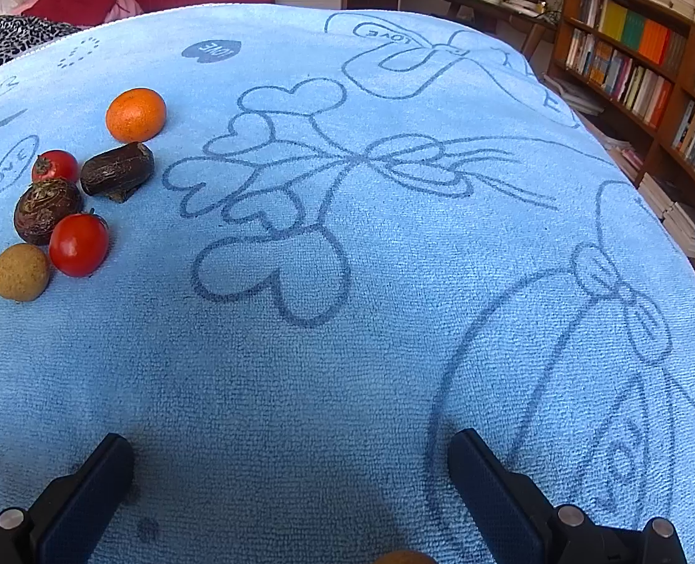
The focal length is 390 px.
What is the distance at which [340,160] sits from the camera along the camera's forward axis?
0.657ft

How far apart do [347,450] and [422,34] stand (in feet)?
1.534

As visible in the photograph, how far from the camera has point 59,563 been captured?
1.74 inches

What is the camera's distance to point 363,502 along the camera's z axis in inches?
3.75

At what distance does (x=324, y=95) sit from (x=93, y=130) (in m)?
0.168

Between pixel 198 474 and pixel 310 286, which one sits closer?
pixel 198 474

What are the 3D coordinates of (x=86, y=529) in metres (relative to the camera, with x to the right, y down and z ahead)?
(-0.058, 0.056, 0.059)

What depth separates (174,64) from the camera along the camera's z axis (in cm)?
30.2

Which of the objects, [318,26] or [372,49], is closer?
[372,49]

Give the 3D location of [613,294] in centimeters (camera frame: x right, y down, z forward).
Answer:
(13.6, 0.2, 16.1)

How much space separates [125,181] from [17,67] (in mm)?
465

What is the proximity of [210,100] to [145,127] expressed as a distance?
0.204 feet

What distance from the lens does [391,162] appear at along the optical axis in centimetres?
20.6

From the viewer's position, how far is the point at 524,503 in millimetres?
68

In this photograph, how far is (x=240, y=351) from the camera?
0.403 feet

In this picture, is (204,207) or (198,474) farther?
(204,207)

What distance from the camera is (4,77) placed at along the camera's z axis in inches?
12.37

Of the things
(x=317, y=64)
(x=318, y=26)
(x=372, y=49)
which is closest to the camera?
(x=317, y=64)

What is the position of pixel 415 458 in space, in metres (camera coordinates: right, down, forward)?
(0.022, 0.052, 0.105)

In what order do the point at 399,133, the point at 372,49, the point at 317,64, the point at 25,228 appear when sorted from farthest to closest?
1. the point at 372,49
2. the point at 317,64
3. the point at 399,133
4. the point at 25,228

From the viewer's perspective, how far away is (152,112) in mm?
200

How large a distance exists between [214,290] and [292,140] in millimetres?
112

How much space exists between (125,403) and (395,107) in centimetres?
24.7
